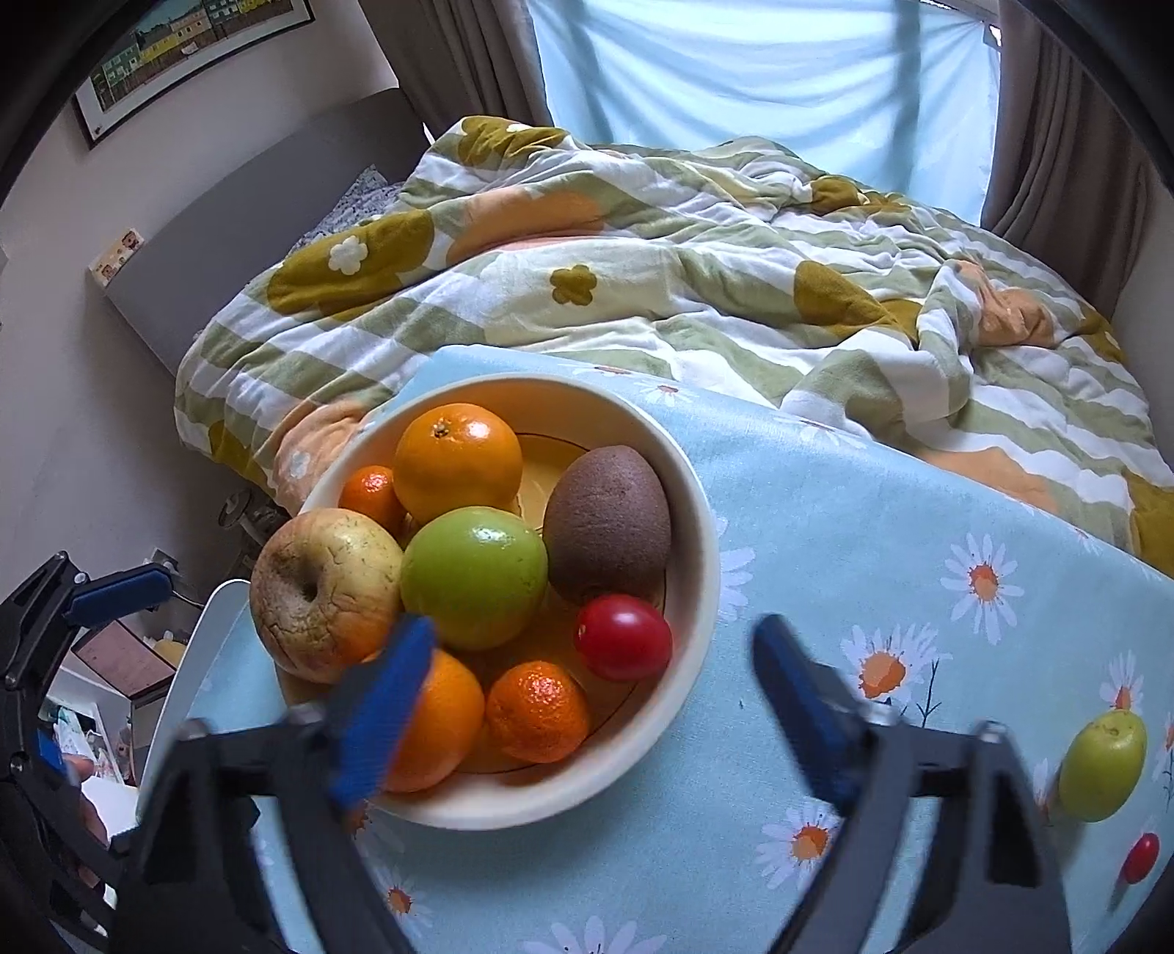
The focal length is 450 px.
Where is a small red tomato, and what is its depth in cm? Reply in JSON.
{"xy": [621, 637], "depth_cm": 13.5}
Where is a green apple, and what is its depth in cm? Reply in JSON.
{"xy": [475, 564], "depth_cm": 14.4}
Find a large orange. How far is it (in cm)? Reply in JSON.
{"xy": [458, 455], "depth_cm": 17.4}
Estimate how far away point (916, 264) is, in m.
0.518
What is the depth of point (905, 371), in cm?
34.1
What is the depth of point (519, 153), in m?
0.673
